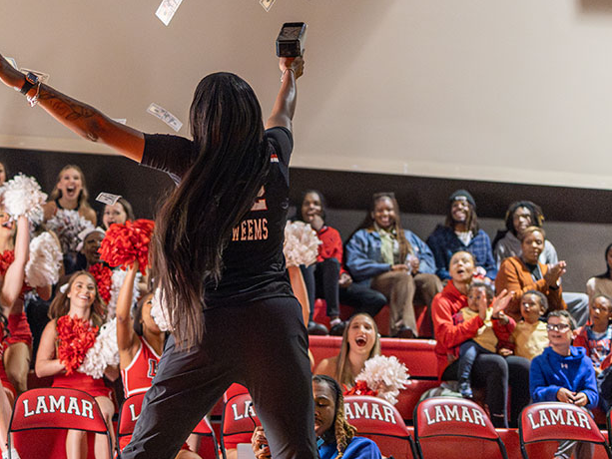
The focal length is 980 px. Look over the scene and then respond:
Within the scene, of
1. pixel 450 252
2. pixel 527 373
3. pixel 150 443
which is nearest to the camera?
pixel 150 443

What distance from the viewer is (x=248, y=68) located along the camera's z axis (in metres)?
9.17

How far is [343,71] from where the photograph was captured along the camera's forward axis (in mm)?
9400

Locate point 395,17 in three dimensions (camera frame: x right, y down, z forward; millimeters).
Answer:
(834, -2003, 9546)

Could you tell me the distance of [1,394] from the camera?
5855mm

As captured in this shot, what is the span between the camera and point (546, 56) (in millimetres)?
10073

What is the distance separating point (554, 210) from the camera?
10.1 meters

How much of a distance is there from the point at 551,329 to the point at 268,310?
16.6ft

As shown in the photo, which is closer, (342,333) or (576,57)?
(342,333)

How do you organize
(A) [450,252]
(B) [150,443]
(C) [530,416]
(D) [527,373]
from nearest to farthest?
(B) [150,443] < (C) [530,416] < (D) [527,373] < (A) [450,252]

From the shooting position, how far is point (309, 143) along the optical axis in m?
9.38

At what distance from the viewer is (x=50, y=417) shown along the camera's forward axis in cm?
540

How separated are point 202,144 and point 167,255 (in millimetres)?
323

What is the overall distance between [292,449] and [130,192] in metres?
6.48

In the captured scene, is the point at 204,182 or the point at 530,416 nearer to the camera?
the point at 204,182

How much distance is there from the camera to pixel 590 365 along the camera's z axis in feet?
23.8

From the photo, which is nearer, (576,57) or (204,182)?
(204,182)

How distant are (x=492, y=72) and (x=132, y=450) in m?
8.00

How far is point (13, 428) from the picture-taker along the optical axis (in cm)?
533

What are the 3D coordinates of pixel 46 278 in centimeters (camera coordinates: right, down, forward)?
(-189, 36, 698)

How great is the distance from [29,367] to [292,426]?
14.4ft

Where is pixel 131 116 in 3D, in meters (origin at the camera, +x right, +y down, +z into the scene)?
(-1.59, -1.03, 8.83)

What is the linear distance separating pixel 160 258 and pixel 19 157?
6.27m
